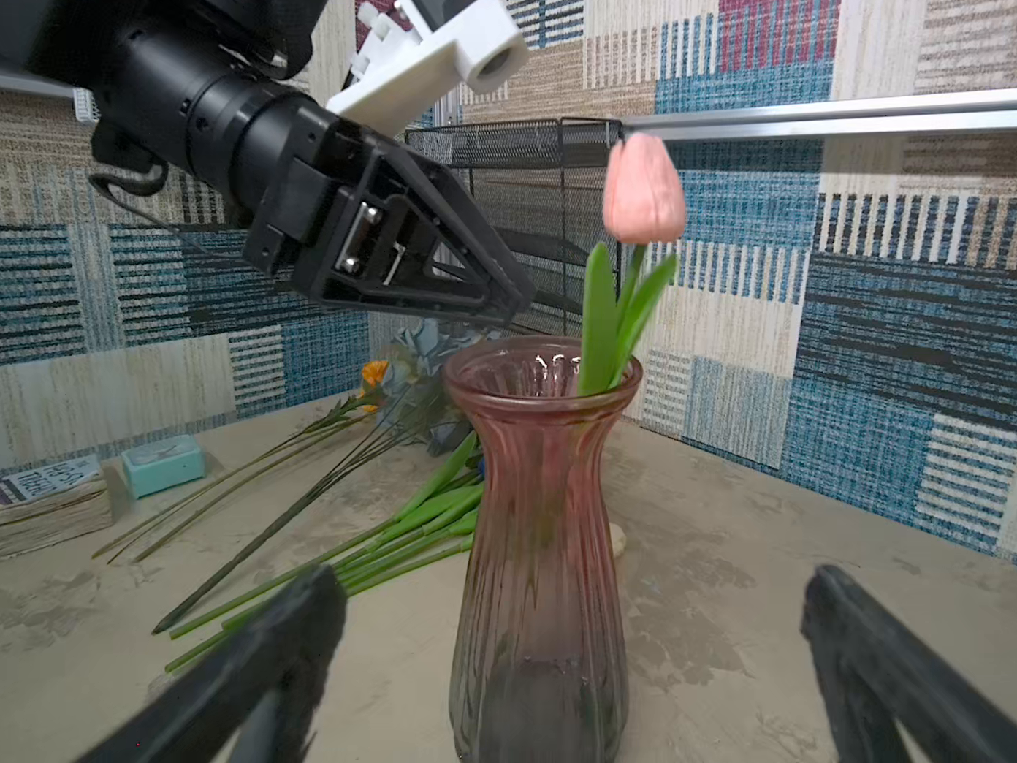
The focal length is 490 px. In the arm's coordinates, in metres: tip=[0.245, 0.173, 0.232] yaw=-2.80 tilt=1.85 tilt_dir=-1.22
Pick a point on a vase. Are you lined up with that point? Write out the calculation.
Vase: at (538, 685)
Going straight down, the gripper lands: below the image
Offset right in the image: about -0.008 m
Offset up in the image: about 0.129 m
Image right, in the arm's axes = (cos(yaw), sin(yaw)) = (cos(-2.80), sin(-2.80)) = (-0.942, -0.335)
Image up, in the arm's axes = (-sin(yaw), cos(yaw)) = (0.335, -0.942)
Move = offset right * image right + offset up * image up = -0.008 * (-0.942, -0.335) + 0.129 * (0.335, -0.942) = (0.051, -0.119) m
Goal = tip + move = (0.245, 0.173) + (0.051, -0.119) = (0.296, 0.054) m
Distance to move = sqrt(0.051^2 + (-0.119)^2) = 0.129 m
Lined up (within 0.02 m)? 0.129 >= 0.02, so no
